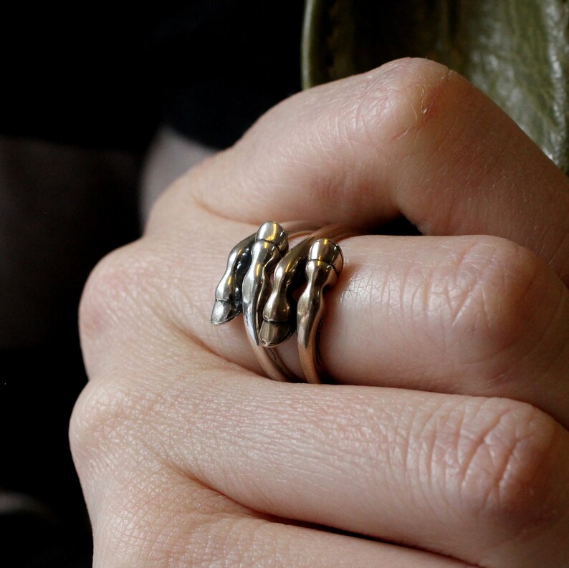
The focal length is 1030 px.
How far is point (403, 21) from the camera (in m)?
0.165
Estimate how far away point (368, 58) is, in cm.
16.4
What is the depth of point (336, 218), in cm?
14.2
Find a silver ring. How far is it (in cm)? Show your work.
Location: (276, 290)
Opposite edges: (273, 379), (289, 227)
Size in pixels = √((289 - 273)² + (379 - 227)²) = 153 px
Real size ≈ 1.9 cm
Depth = focal length × real size / size in pixels = 1030 × 1.9 / 153 = 12.8 cm
